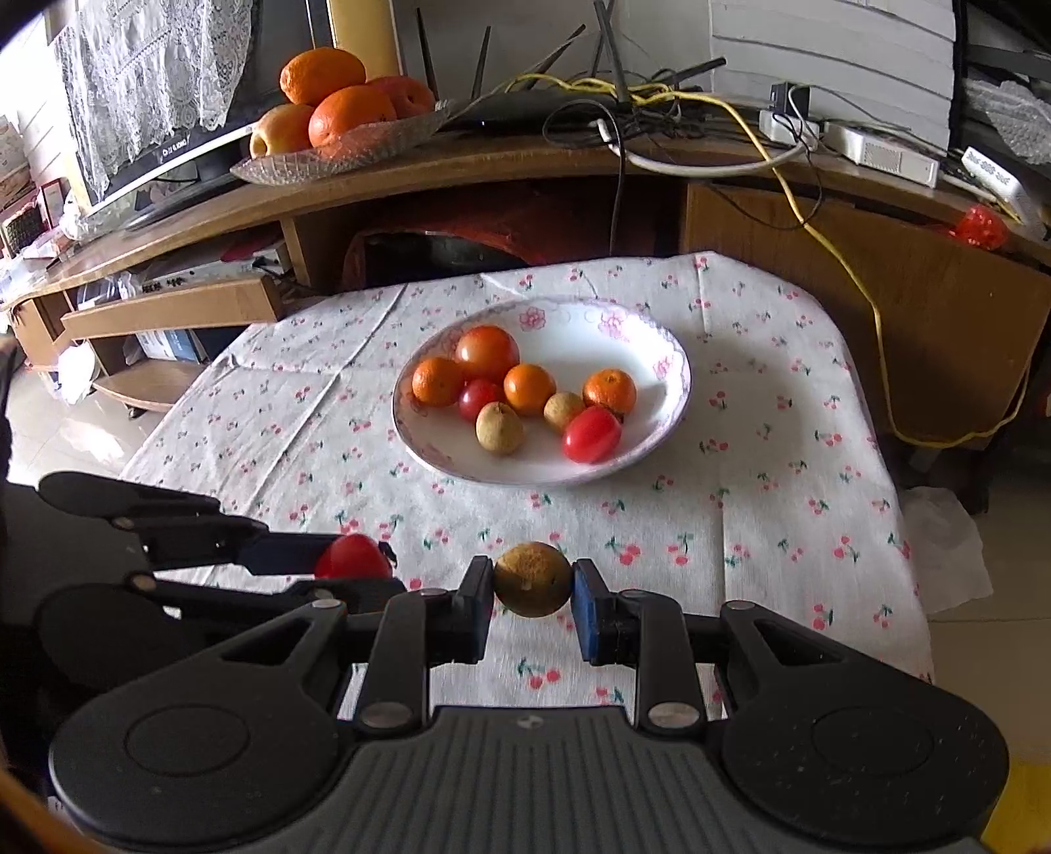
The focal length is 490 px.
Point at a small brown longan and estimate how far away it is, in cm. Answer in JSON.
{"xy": [533, 580], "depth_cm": 13.4}
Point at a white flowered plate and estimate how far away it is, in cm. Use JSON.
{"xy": [657, 355], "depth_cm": 30.2}
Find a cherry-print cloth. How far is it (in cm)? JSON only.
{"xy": [756, 500], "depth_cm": 24.4}
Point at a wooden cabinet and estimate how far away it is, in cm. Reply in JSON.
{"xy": [810, 263], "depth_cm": 35.1}
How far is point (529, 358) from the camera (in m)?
0.34
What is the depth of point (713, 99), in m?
0.32
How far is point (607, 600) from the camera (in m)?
0.10
